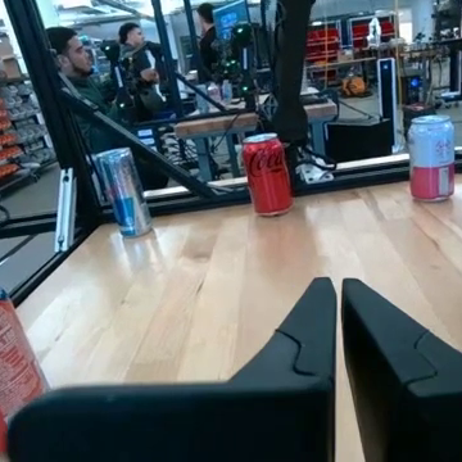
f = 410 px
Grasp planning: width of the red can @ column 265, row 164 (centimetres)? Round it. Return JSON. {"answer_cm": 6}
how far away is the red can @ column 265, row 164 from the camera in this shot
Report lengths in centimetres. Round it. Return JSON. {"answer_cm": 63}
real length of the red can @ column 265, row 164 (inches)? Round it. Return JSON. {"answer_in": 5}
